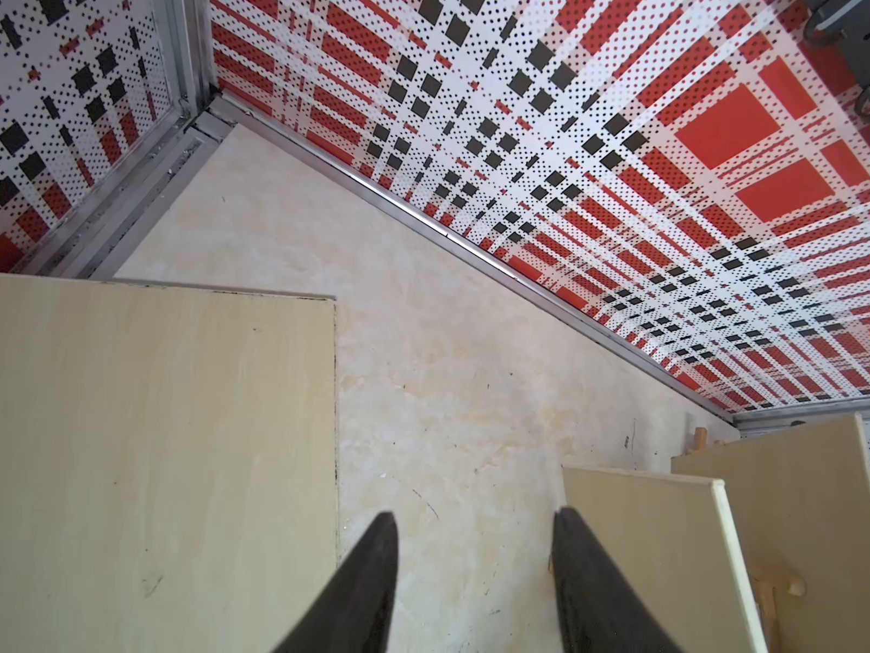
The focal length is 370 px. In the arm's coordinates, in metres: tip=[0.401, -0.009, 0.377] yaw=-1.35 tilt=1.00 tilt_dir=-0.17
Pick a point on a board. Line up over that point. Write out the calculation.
Board: at (140, 406)
Where the gripper would land: (296, 509)
Gap right in the image ~ -0.149 m
Gap up in the image ~ 0.083 m
Image right, in the arm's axes = (cos(yaw), sin(yaw)) = (cos(-1.35), sin(-1.35)) = (0.219, -0.976)
Image up, in the arm's axes = (-sin(yaw), cos(yaw)) = (0.976, 0.219)
Move = gap right * image right + gap up * image up = -0.149 * (0.219, -0.976) + 0.083 * (0.976, 0.219) = (0.048, 0.164) m
New position = tip + move = (0.401, -0.009) + (0.048, 0.164) = (0.449, 0.155) m
Distance to move = sqrt(0.048**2 + 0.164**2) = 0.171 m
Already lined up (within 0.02 m)? 0.171 >= 0.02, so no
